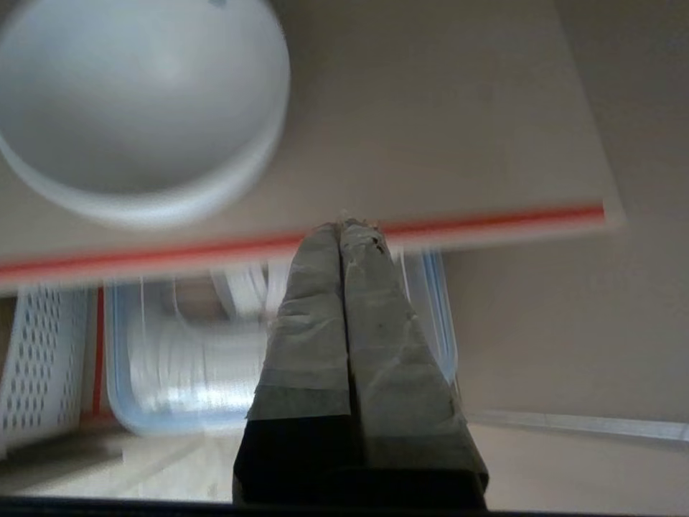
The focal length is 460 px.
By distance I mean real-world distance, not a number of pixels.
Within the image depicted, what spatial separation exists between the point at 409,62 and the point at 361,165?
0.073 m

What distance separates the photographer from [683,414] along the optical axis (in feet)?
0.715

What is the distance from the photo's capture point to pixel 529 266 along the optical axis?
327mm

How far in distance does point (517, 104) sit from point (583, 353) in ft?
0.485

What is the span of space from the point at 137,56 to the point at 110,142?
4.8cm

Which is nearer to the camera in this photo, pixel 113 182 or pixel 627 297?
pixel 113 182

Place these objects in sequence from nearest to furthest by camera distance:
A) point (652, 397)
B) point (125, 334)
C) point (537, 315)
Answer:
point (652, 397) < point (537, 315) < point (125, 334)

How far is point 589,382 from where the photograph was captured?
280mm

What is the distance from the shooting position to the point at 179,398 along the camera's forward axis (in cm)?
37.9

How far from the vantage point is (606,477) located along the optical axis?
10.94 inches

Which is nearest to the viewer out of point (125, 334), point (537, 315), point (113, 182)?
point (113, 182)

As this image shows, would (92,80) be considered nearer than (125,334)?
Yes

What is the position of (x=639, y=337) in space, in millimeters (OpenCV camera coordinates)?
(142, 38, 238)

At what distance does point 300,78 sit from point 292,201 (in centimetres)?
7.7

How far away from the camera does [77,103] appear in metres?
0.200

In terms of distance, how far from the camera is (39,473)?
40.3 cm

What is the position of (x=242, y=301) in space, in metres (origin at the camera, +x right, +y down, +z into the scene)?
(-0.096, 0.040, 0.424)

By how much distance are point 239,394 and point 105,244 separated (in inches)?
8.38

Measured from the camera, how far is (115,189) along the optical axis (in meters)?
0.192

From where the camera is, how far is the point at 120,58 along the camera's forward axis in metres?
0.219

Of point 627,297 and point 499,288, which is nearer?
point 627,297

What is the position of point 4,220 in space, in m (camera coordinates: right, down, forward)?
(-0.170, -0.019, 0.215)

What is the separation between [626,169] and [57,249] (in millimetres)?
276
